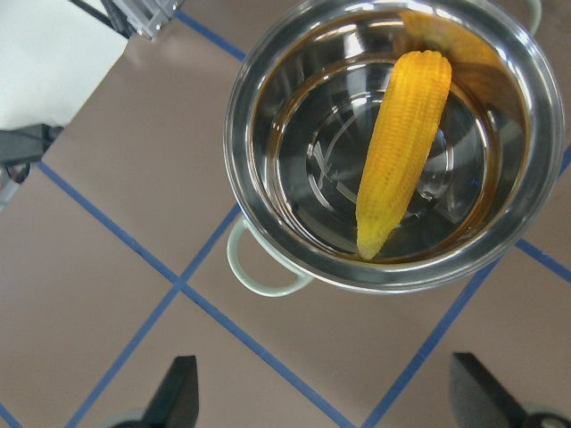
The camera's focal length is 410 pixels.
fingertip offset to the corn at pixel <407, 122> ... right by 8.5cm / up by 11.4cm / forward by 18.8cm
